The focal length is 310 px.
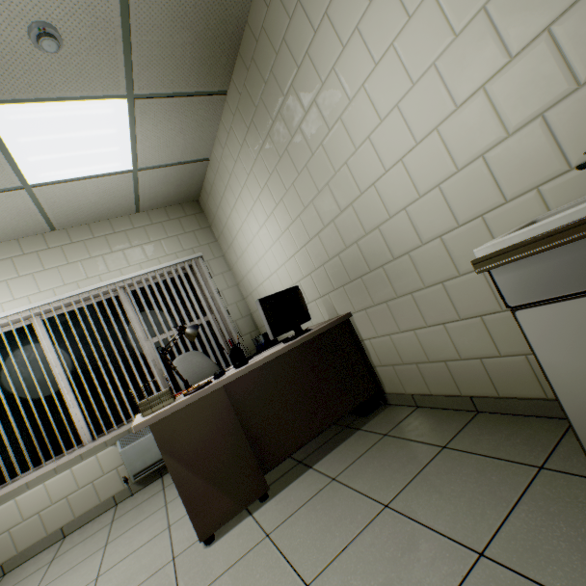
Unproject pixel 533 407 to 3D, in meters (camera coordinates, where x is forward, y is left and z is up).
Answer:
(1.64, -1.29, -0.61)

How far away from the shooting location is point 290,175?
2.70 metres

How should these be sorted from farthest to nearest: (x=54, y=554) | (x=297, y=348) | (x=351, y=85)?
(x=54, y=554) > (x=297, y=348) > (x=351, y=85)

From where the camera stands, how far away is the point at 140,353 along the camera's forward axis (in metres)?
4.07

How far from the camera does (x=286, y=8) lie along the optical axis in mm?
2094

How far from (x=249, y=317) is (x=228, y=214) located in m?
1.52

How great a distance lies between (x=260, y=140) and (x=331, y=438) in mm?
2712

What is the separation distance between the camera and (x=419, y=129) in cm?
165

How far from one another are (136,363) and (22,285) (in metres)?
1.56

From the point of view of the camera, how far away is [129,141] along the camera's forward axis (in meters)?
3.06

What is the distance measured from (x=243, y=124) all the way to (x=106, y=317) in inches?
116

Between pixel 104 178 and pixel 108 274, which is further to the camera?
pixel 108 274

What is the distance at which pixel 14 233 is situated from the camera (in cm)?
357

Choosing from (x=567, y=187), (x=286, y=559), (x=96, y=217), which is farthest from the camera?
(x=96, y=217)

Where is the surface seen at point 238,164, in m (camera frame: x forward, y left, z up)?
(3.38, 0.59, 1.39)

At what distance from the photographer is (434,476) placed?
1.56 meters

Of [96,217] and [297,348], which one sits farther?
[96,217]

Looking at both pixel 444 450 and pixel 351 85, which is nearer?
pixel 444 450

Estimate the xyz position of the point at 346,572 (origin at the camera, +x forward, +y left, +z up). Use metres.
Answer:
(1.25, -0.22, -1.16)

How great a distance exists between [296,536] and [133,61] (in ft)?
11.0

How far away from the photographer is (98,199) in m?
3.69

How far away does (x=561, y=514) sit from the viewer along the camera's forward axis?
109cm

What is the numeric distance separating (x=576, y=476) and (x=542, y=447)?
0.22m
